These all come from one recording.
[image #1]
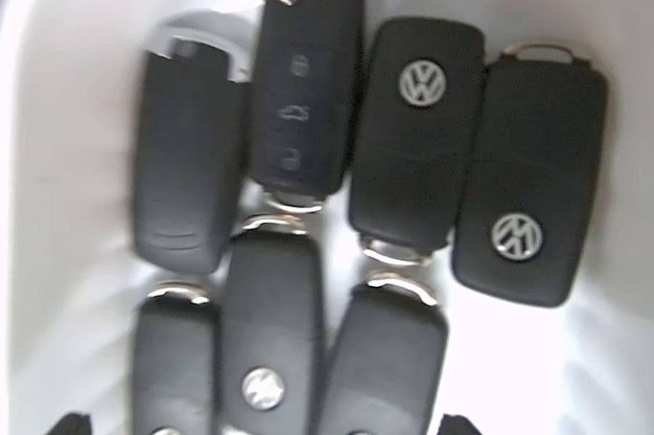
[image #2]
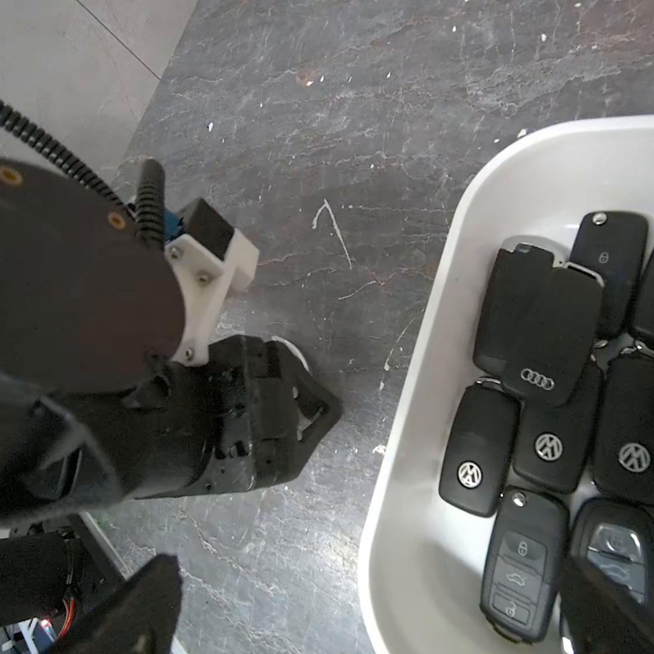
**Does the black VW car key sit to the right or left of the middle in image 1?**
left

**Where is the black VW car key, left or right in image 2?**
right

